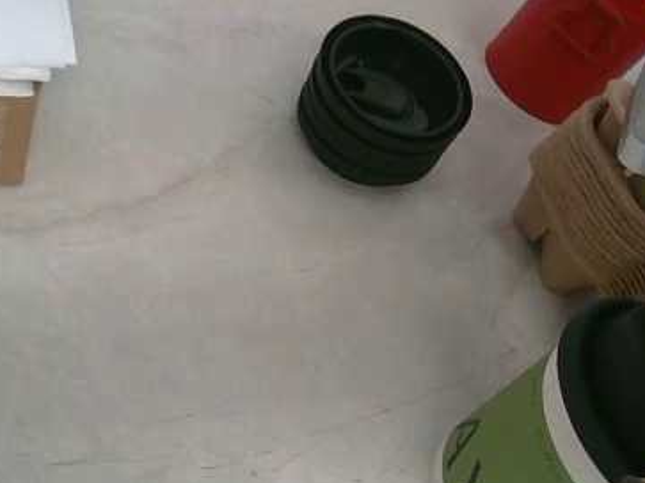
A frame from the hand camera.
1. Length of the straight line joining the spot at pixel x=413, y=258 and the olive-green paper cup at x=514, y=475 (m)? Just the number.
0.154
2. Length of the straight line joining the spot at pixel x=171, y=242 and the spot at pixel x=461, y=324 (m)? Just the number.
0.163
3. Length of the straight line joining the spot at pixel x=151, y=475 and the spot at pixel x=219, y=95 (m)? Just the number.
0.220
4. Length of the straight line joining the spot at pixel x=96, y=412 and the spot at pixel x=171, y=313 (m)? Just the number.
0.057
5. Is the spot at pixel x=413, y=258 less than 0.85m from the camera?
yes
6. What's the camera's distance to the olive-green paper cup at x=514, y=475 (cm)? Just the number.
26.5
